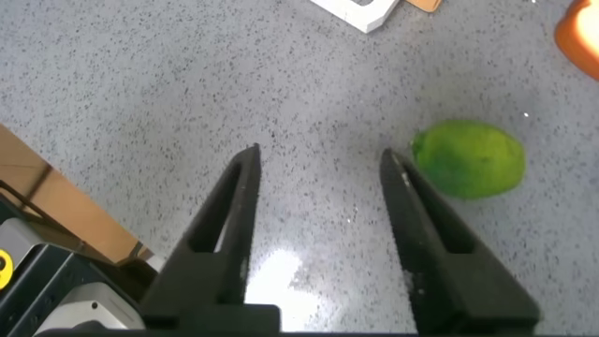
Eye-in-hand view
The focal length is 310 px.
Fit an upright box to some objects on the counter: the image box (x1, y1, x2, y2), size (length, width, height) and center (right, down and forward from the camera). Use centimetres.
- green mango: [412, 120, 526, 199], [7.8, 5.6, 5.8], [13.1, -0.5, 25.0] cm

